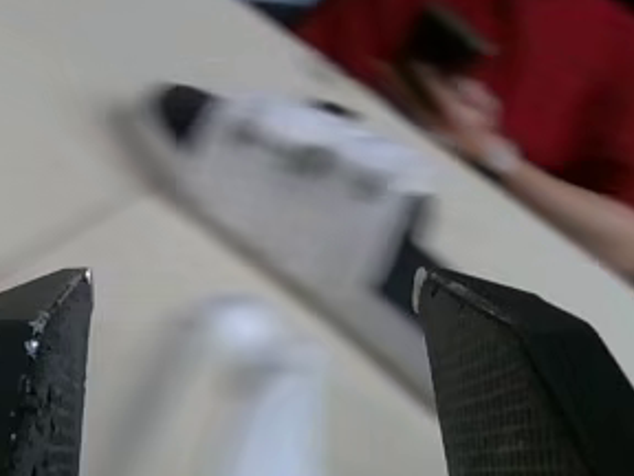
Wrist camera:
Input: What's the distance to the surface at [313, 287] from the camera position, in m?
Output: About 0.389 metres from the camera.
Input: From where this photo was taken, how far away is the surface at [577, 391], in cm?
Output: It's roughly 7.3 centimetres from the lens.
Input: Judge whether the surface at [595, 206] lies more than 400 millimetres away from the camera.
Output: yes
